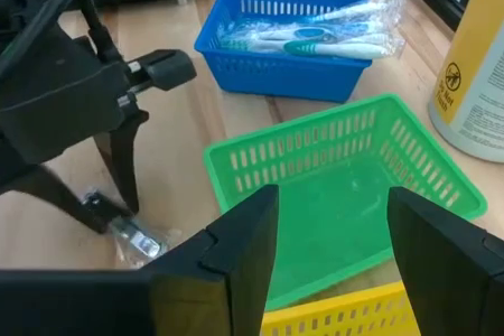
<question>After exchanging the two side halves of this picture, would the right half contain the part of the yellow bin located at (370,313)?</question>
<answer>No.</answer>
<question>Moving the yellow bin located at (370,313) which way, right or left, would make it less off-centre in the picture?</question>
<answer>Left.</answer>
